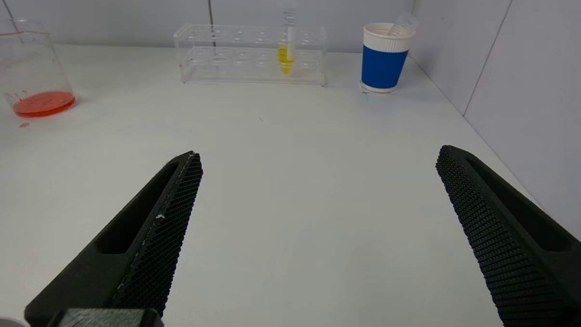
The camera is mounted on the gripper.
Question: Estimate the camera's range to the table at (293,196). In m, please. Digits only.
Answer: 0.310

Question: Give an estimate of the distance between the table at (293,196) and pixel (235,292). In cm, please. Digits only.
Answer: 11.2

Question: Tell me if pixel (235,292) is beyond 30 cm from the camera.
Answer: no

